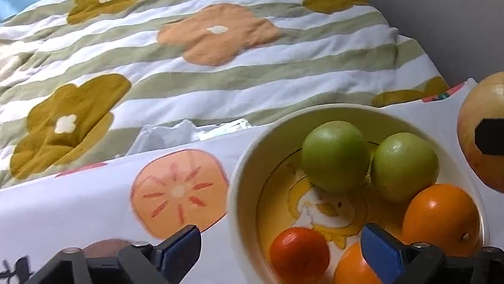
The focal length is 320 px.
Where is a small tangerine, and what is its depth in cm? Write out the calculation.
Position in the image: (299, 257)
Edge pixels: (273, 272), (326, 240)
Apparent size = √((326 - 273)² + (272 - 240)²) = 62 px
Real size ≈ 3.9 cm
Depth = focal length × real size / apparent size = 320 × 3.9 / 62 = 20.1 cm
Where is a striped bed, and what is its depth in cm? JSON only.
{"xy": [201, 32], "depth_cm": 71.5}
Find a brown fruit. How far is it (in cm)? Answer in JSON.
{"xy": [103, 248], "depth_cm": 18.0}
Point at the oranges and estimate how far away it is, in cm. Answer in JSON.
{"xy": [442, 220], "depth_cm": 18.8}
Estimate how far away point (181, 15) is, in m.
0.768
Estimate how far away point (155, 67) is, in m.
0.624
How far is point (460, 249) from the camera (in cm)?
18.6
